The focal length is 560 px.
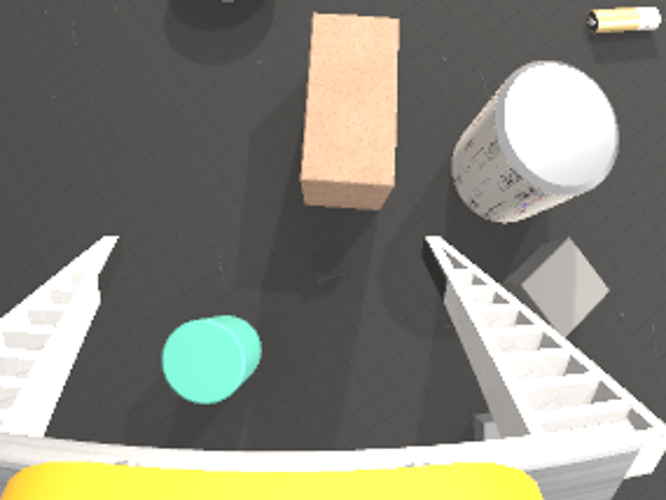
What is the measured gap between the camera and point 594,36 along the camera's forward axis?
38.8 cm

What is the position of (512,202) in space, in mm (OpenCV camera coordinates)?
(104, -26, 309)

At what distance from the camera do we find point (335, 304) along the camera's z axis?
1.206ft

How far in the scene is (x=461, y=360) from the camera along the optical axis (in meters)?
0.366

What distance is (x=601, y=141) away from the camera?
0.267 m

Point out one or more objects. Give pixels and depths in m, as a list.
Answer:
- can (536,143): 0.266 m
- cube (557,286): 0.326 m
- box (351,113): 0.296 m
- battery (622,19): 0.372 m
- cylinder (211,358): 0.286 m

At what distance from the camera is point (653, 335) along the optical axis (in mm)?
369

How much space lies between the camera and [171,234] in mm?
370

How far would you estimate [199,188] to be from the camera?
37.3 centimetres

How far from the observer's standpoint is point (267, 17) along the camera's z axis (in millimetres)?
385
